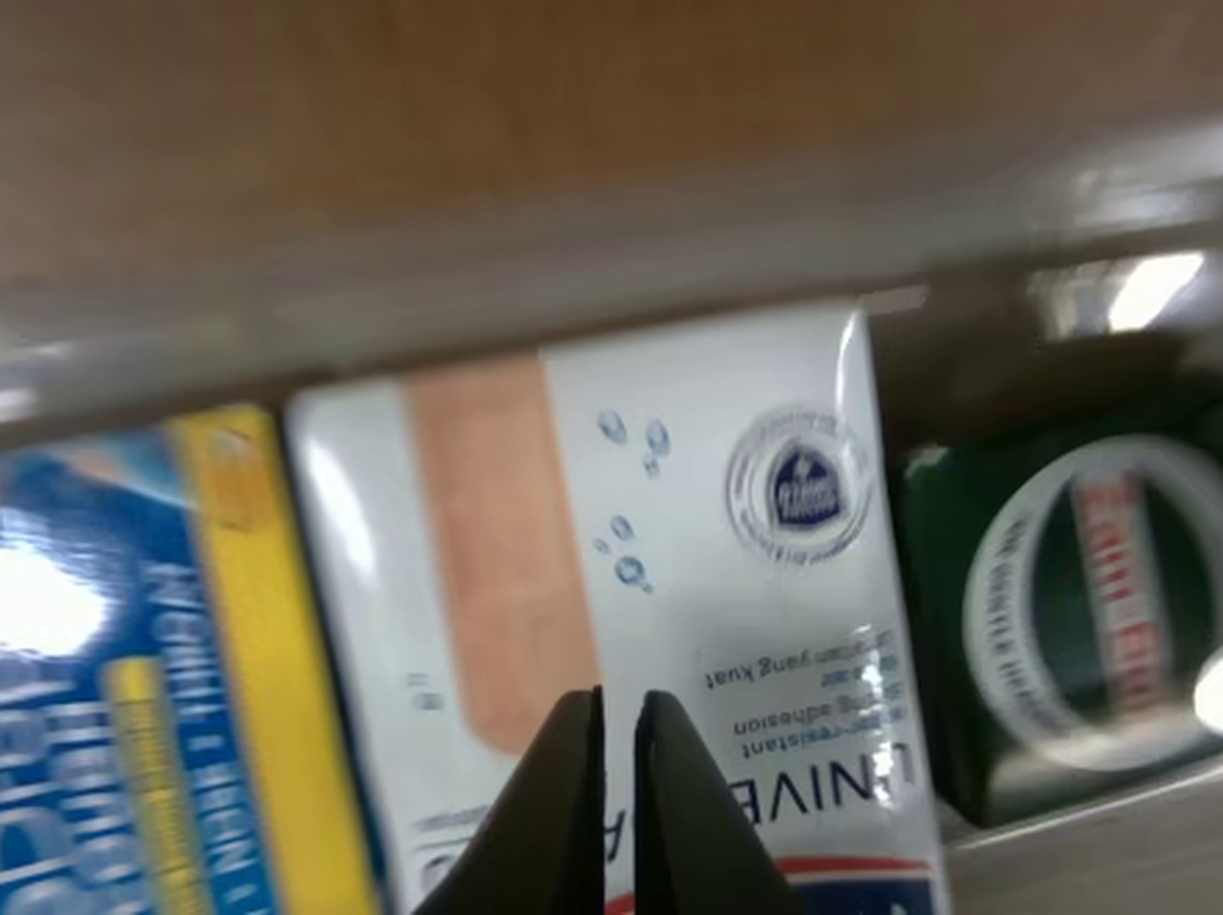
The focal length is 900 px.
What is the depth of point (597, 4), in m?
0.160
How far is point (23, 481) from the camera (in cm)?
12.0
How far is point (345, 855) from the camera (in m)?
0.127
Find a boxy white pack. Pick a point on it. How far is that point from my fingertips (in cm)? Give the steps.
Where the fingertips would meet: pixel (620, 736), depth: about 9.5 cm
Boxy white pack: pixel (592, 517), depth: about 12.1 cm
Ahead = object depth - fingertip depth = 12.1 - 9.5 = 2.6 cm
Right of the fingertips: about -0.4 cm
Down from the fingertips: about -2.0 cm
Total distance = sqrt(ahead^2 + right^2 + down^2) = sqrt(2.6^2 + (-0.4)^2 + (-2.0)^2) = 3.3 cm
